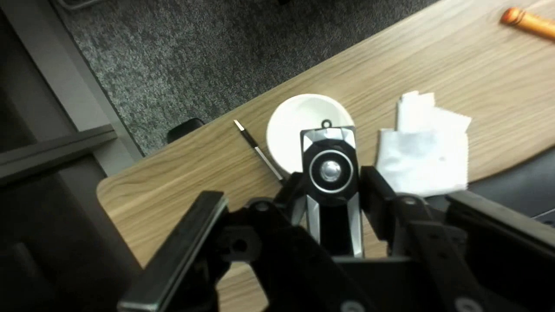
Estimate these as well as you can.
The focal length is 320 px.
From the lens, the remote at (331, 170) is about 165 mm away.
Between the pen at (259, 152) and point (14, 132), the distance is 1219 mm.
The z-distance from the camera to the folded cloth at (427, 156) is 401 mm.
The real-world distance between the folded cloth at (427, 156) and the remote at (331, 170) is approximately 287 mm.
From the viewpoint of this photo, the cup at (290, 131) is 328 mm away.
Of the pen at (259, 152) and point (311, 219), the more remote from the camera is the pen at (259, 152).
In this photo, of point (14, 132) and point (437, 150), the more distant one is point (14, 132).
